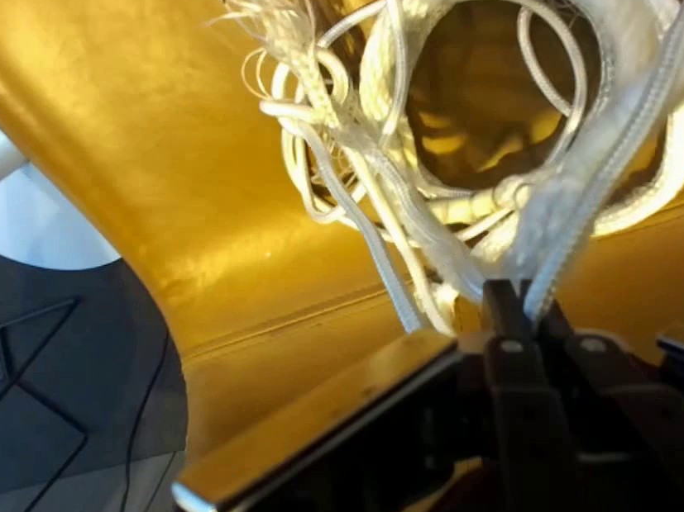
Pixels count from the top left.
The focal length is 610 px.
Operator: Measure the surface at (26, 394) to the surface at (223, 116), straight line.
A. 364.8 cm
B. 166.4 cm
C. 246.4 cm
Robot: B.
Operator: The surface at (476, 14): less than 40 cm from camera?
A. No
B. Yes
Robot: B.
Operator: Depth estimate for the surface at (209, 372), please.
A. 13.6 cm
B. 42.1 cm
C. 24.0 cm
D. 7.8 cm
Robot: B.
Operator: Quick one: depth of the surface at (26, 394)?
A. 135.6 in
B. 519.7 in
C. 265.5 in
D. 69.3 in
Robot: D.
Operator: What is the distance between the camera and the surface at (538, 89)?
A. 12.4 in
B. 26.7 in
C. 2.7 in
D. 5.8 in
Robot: A.
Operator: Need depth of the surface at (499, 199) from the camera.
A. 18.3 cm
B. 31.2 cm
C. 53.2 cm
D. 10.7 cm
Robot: B.
